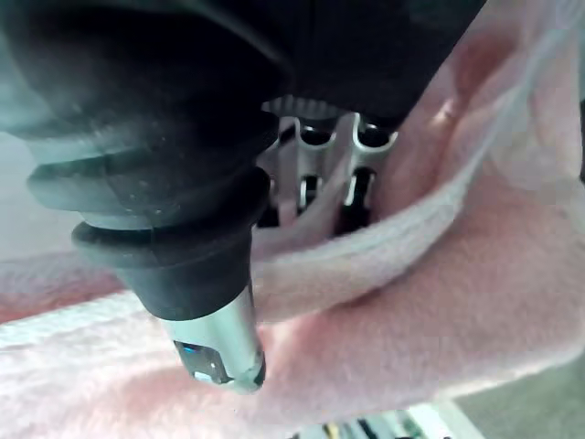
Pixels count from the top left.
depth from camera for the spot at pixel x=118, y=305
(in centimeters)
approximately 7.8 cm
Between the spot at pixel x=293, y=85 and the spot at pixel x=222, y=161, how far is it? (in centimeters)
approximately 2.9 cm
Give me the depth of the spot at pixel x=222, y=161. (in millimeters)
approximately 62 mm
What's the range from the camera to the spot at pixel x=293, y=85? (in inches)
approximately 2.8 in
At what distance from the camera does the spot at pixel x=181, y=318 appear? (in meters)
approximately 0.065 m
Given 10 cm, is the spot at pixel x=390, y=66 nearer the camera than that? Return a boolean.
true
